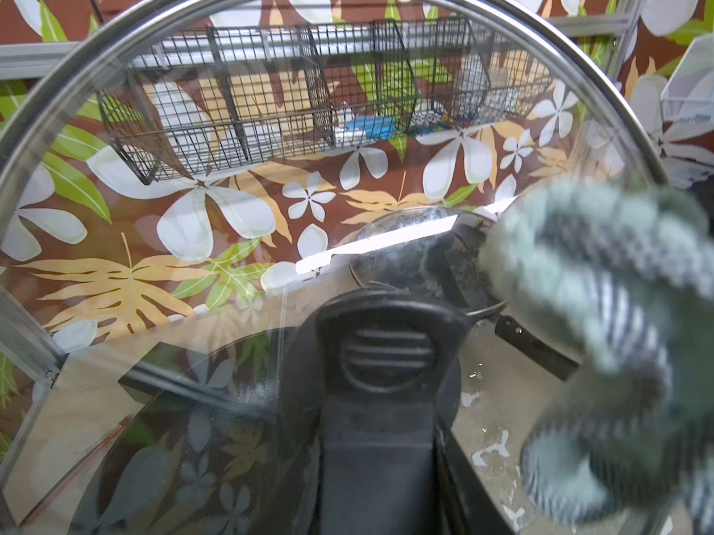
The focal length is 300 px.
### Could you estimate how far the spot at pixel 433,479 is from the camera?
about 0.073 m

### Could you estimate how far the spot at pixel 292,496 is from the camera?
about 0.066 m

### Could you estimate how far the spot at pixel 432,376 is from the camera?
about 0.072 m

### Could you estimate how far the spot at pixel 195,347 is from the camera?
about 0.538 m

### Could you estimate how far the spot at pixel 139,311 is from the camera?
about 0.590 m

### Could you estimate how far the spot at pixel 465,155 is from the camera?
about 0.648 m

